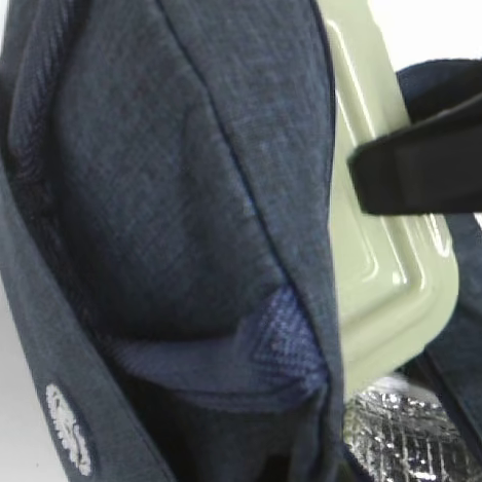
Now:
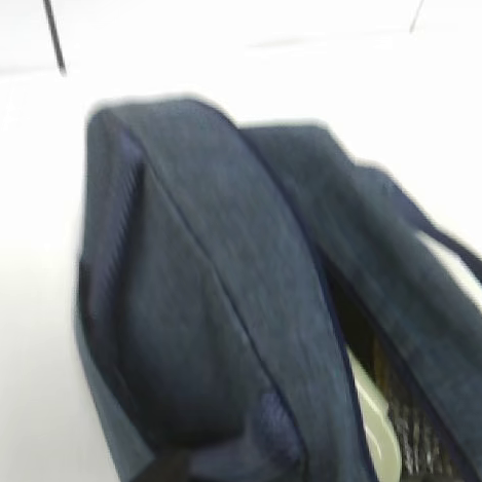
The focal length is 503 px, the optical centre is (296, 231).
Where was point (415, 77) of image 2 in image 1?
out of view
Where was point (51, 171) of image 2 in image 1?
out of view
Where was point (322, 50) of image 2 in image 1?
out of view
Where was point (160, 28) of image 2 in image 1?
out of view
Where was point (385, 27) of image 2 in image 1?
out of view
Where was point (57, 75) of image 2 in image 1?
out of view
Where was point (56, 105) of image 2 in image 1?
out of view
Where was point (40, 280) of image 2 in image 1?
out of view
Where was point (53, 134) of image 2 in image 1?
out of view
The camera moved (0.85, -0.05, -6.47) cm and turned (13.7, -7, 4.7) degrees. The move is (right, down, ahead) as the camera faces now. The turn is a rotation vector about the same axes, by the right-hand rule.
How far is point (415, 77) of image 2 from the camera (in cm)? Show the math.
In image 1: out of view, so can't triangulate
Depth by eye ≈ 50.7 cm
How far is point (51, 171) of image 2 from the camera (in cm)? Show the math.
In image 1: out of view, so can't triangulate
Depth by eye ≈ 39.4 cm
